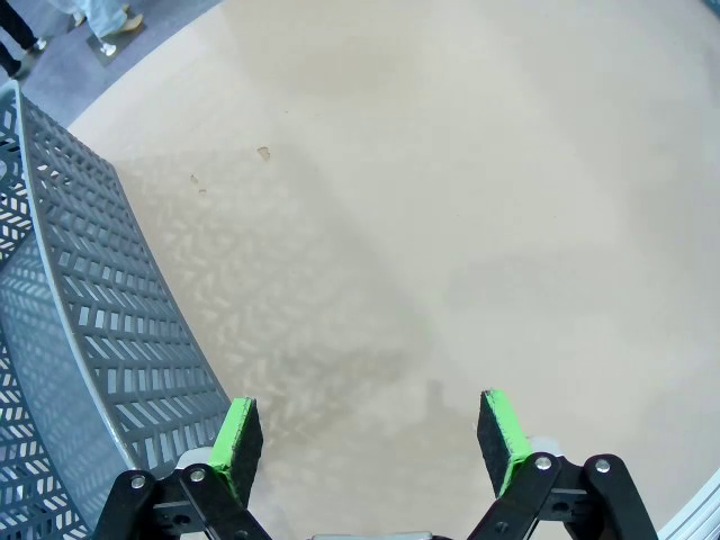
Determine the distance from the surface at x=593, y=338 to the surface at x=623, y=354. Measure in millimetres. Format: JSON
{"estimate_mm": 27}
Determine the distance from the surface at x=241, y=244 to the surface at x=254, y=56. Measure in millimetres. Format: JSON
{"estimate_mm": 164}
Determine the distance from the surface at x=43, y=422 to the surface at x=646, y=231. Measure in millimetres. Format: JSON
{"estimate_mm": 513}
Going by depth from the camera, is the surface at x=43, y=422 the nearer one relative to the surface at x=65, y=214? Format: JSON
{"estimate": false}
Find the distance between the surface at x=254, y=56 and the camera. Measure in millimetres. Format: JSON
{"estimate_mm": 300}
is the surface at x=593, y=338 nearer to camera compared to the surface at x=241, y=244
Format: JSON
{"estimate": true}
